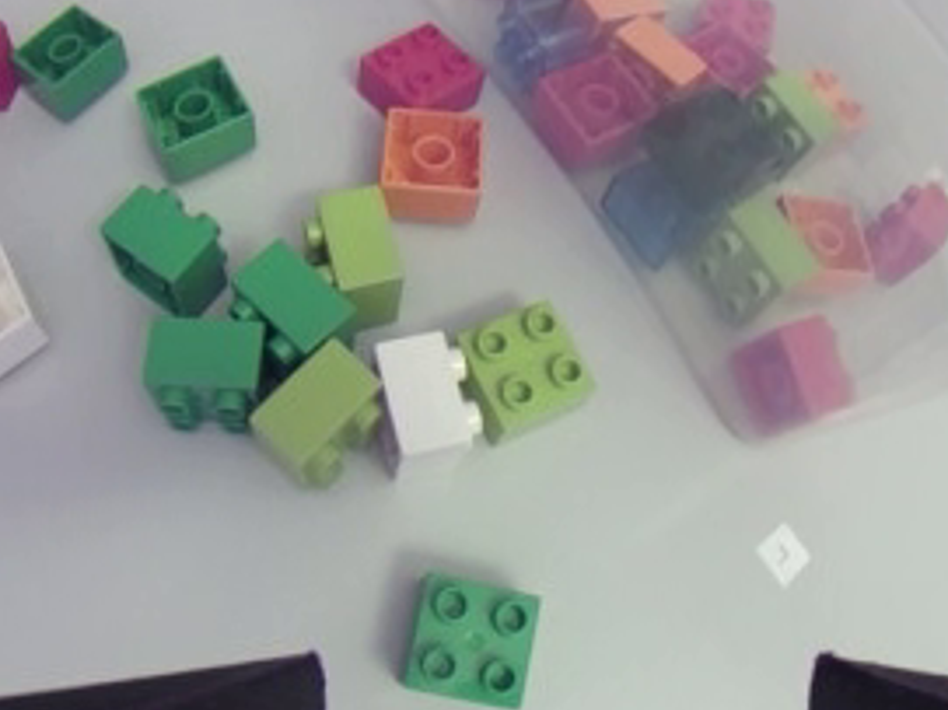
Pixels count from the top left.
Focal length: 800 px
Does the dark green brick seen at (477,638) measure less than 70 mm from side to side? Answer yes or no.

yes

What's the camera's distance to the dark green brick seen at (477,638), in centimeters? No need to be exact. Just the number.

20

